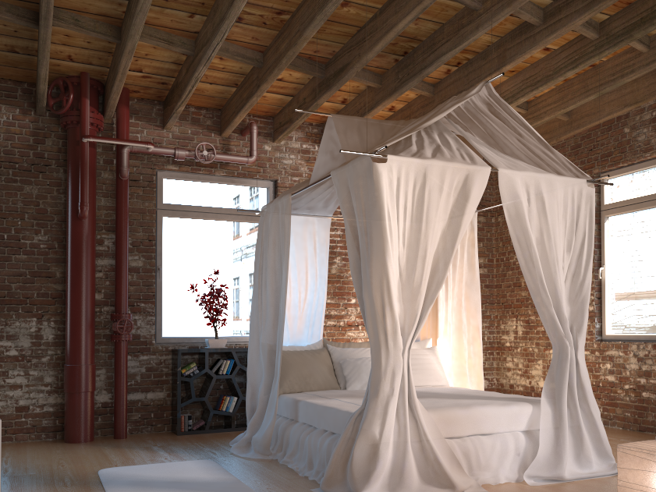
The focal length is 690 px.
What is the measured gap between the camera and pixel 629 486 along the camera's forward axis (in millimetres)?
2890

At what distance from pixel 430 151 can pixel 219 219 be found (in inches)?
135

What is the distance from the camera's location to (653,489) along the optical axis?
278 centimetres

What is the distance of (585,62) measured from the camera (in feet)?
19.1

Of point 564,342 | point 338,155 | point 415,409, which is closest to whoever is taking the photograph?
point 415,409

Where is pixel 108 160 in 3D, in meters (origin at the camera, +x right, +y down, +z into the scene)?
(-2.16, -0.83, 7.07)

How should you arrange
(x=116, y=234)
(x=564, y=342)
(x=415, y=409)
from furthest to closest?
(x=116, y=234), (x=564, y=342), (x=415, y=409)

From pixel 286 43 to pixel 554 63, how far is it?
7.85 ft

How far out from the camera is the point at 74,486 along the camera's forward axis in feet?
14.9

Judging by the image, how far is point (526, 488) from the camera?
166 inches

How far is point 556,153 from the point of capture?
4.88 meters

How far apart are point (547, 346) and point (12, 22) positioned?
6.08 m

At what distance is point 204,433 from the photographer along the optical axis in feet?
22.3

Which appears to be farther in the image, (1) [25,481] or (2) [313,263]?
(2) [313,263]

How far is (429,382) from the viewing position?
20.8ft

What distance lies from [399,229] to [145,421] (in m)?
3.94

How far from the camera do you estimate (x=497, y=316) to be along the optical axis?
28.4 feet

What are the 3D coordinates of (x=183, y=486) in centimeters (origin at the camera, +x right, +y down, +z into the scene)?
(-94, 157, 444)

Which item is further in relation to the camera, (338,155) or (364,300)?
(338,155)

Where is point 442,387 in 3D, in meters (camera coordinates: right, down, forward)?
(1.04, 1.28, 6.07)

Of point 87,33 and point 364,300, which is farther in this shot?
point 87,33

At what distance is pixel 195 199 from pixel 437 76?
2787 millimetres

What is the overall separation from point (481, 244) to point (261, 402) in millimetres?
4136
